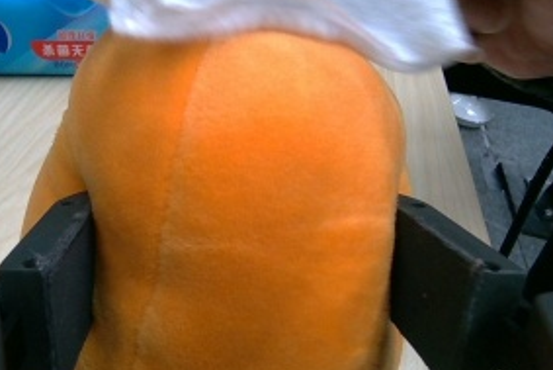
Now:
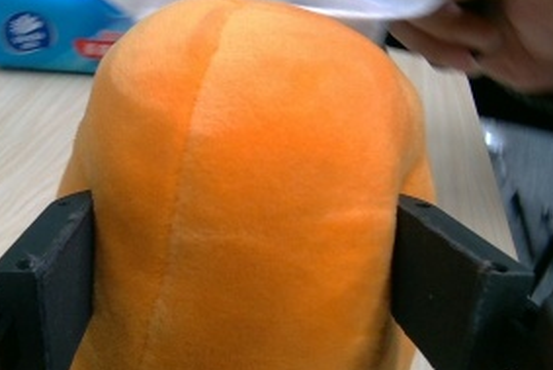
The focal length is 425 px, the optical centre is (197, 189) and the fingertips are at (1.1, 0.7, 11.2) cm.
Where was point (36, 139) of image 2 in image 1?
out of view
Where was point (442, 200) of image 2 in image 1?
[415, 187]
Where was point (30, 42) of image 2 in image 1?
out of view
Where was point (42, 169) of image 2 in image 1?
[1, 180]
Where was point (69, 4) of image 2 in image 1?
[21, 6]
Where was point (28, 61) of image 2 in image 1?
out of view
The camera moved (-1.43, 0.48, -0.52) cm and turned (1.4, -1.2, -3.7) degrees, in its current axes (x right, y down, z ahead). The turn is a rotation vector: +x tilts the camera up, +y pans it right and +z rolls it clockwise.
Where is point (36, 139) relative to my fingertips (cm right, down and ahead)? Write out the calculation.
Match in image 1: out of view, so can't triangulate
Estimated depth ≈ 25.8 cm
Right of the camera = (x − centre x) × depth / focal length = (36 − 197) × 25.8 / 425 = -9.8 cm
Down from the camera = (y − centre y) × depth / focal length = (139 − 189) × 25.8 / 425 = -3.0 cm
Offset = (right, down, depth) − fingertips = (-9.8, -3.0, 25.8) − (1.1, 0.7, 11.2) = (-10.9, -3.7, 14.6) cm
Between the fingers? no
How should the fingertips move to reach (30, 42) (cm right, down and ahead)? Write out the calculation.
Match in image 1: out of view, so can't triangulate
Estimated depth ≈ 29.1 cm
Right of the camera = (x − centre x) × depth / focal length = (30 − 197) × 29.1 / 425 = -11.4 cm
Down from the camera = (y − centre y) × depth / focal length = (42 − 189) × 29.1 / 425 = -10.1 cm
Offset = (right, down, depth) − fingertips = (-11.4, -10.1, 29.1) − (1.1, 0.7, 11.2) = (-12.5, -10.8, 17.9) cm
Between the fingers? no
